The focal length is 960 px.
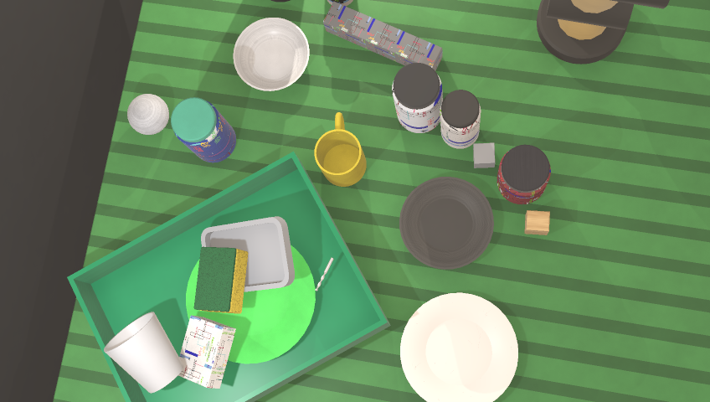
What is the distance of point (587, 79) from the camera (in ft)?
5.018

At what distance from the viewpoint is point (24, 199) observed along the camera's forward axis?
1.642m

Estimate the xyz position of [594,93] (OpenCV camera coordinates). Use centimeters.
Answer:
(38.1, -17.1, 152.4)

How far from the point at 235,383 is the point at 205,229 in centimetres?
24.3

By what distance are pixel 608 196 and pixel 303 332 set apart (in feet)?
1.698

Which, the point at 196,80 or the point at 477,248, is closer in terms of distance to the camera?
the point at 477,248

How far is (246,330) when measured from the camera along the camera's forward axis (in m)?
1.500

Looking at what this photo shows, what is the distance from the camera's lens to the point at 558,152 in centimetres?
151.2

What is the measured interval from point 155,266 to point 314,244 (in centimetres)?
26.0

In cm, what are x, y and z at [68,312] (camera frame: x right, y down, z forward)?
(-56.6, 22.1, 189.1)

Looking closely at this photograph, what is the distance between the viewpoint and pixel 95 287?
154.5 centimetres

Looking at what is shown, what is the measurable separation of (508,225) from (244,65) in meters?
0.503

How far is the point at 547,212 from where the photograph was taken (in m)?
1.454

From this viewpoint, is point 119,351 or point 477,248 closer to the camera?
point 119,351

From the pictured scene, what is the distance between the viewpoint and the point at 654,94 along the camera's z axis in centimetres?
151.4

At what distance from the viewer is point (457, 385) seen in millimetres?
1455

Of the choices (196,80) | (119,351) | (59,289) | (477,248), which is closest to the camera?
(119,351)
